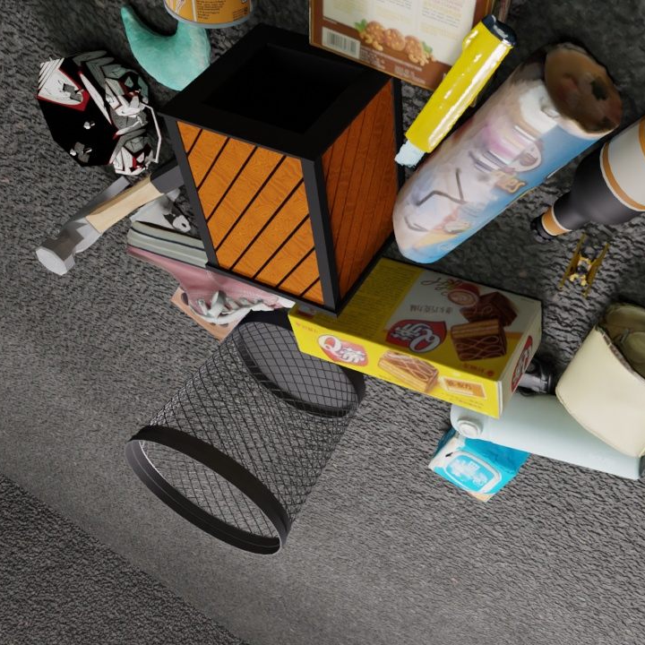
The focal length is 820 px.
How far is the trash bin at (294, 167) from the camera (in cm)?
70.8
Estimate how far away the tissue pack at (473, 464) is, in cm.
99.1
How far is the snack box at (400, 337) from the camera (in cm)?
82.0
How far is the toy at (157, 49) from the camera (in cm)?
74.9
